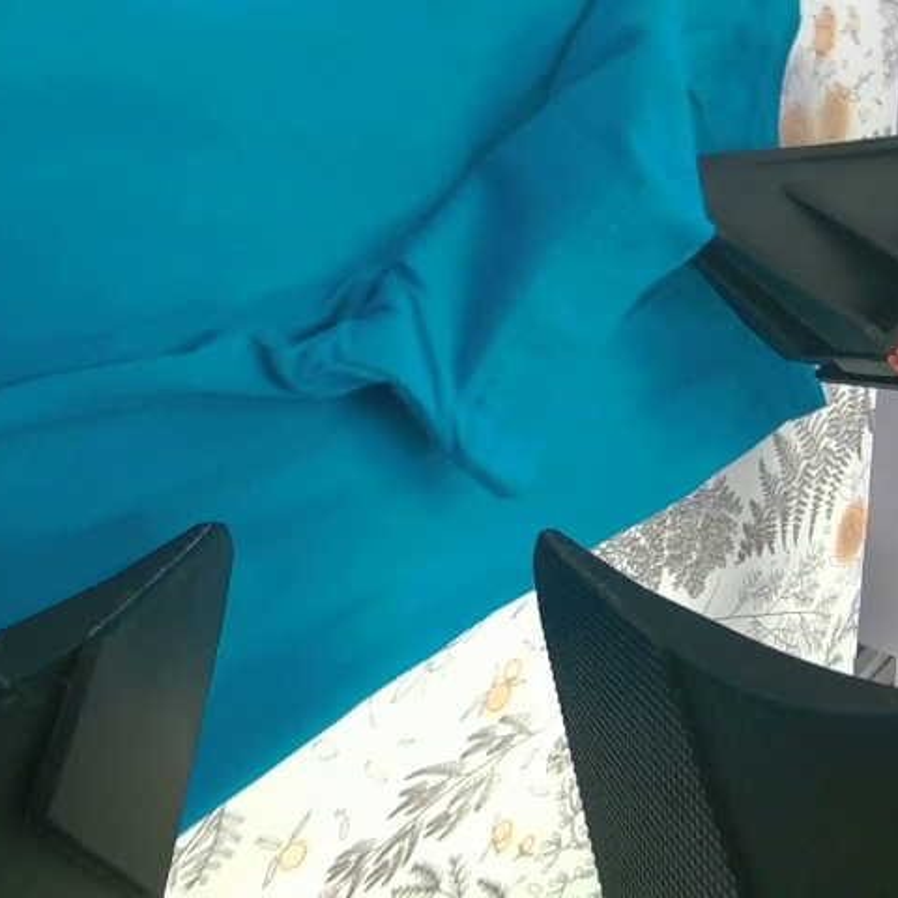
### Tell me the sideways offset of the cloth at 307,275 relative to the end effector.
My estimate is 1.7 centimeters to the left.

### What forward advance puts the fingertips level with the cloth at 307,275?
It's 6.8 centimeters.

